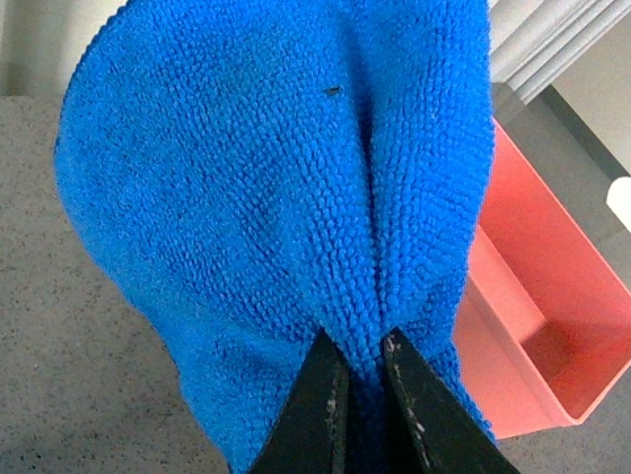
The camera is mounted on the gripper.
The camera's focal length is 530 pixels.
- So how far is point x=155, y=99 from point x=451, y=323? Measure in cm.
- 8.4cm.
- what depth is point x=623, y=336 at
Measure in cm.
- 54.5cm.
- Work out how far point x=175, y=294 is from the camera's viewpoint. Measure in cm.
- 12.2cm.
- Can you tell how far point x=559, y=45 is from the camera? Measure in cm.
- 93.1cm.
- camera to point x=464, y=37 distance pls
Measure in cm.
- 10.9cm.
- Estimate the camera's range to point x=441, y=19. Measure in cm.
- 11.0cm.
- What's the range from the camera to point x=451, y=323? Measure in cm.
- 10.1cm.
